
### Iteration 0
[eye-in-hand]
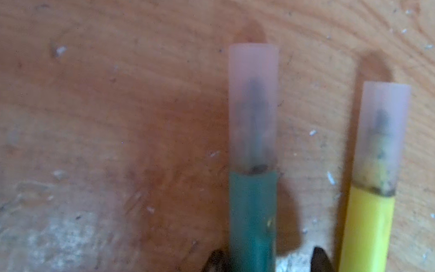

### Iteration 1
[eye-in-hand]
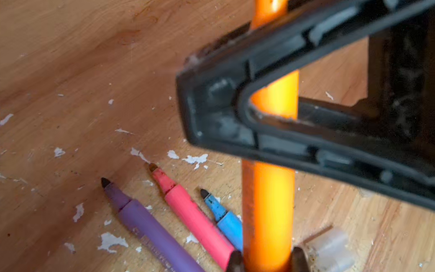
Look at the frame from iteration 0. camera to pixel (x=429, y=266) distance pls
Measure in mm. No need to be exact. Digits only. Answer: 114
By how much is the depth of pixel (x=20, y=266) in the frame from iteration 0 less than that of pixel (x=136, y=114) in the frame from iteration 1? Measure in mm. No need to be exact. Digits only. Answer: 154
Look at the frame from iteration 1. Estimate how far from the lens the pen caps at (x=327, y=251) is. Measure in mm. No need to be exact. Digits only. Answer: 232
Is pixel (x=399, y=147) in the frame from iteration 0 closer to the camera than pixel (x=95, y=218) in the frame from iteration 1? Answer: yep
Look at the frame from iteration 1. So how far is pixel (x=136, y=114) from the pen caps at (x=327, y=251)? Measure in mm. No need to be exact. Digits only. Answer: 192
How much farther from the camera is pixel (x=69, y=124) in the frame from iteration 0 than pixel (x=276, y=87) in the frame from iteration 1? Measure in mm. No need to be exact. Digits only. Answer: 25
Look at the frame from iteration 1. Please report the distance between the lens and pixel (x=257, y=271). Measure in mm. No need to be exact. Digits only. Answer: 87
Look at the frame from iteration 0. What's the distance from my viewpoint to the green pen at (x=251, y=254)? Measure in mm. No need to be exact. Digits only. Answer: 90
